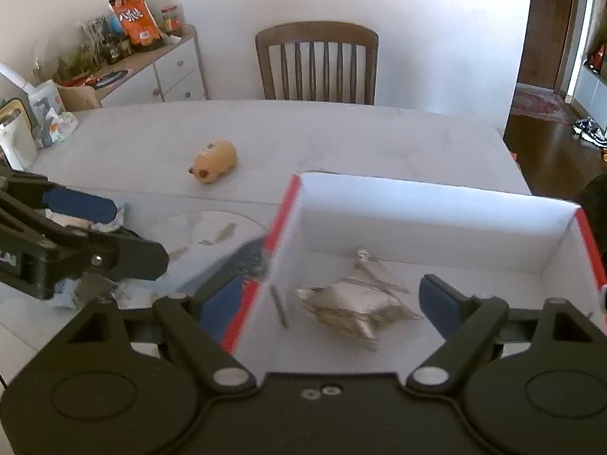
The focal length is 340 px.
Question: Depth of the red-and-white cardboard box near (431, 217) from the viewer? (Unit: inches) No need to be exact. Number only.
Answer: 12

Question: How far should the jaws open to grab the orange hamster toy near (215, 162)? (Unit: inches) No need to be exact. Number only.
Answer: 3

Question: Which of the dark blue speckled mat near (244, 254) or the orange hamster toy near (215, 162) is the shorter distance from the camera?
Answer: dark blue speckled mat

